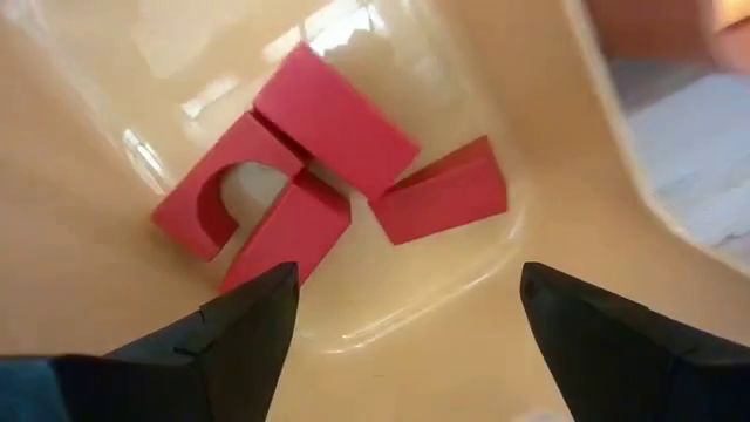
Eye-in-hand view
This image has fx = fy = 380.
Operator: How broad is the red block seen at 311,104? Report lengths in centimetres. Number only.
Robot: 2.8
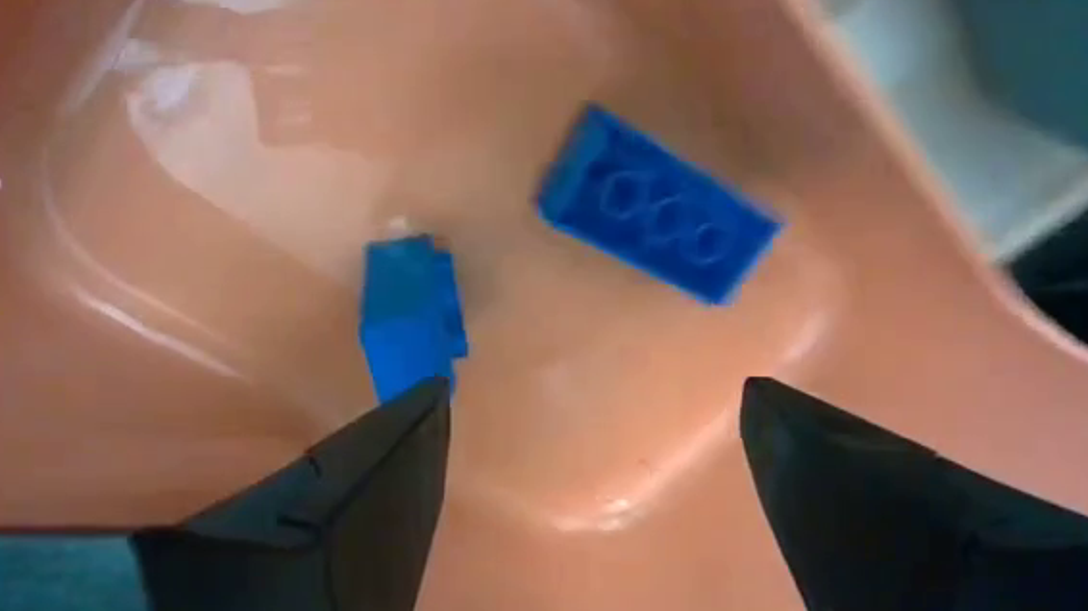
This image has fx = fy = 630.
Operator: How broad is the blue block seen at 631,198? Report lengths in centimetres. Number only.
Robot: 3.1
